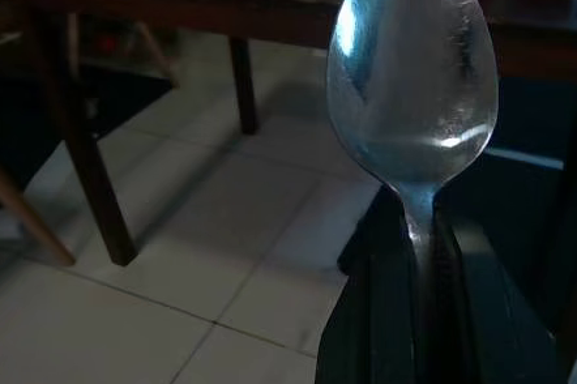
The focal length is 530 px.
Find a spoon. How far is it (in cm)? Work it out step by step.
Pixel: (411, 69)
Opposite edges: (337, 133), (491, 133)
Size in the image = 491 - 337 = 154 px
Real size ≈ 3.4 cm
Depth = focal length * real size / size in the image = 530 * 3.4 / 154 = 11.7 cm
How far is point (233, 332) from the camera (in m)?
1.025
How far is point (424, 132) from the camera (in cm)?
11.3
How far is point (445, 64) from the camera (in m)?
0.115
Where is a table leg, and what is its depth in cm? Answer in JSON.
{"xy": [243, 85], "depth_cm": 150.9}
